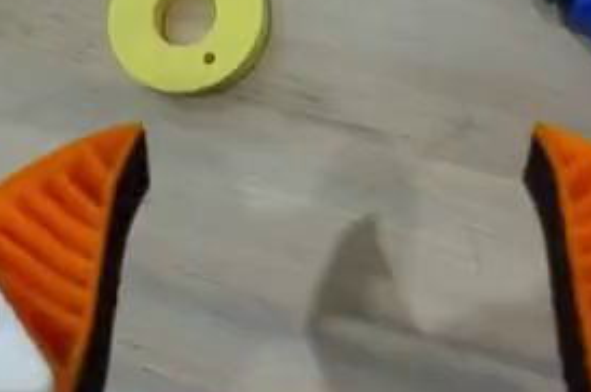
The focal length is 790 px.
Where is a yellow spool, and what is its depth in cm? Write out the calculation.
Pixel: (199, 67)
Opposite edges: (108, 18), (268, 18)
Size in the image = 268 - 108 = 160 px
Real size ~ 9.2 cm
Depth = focal length * real size / size in the image = 790 * 9.2 / 160 = 45.4 cm
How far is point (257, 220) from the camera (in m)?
0.422
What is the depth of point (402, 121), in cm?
42.2
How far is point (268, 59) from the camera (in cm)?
44.1
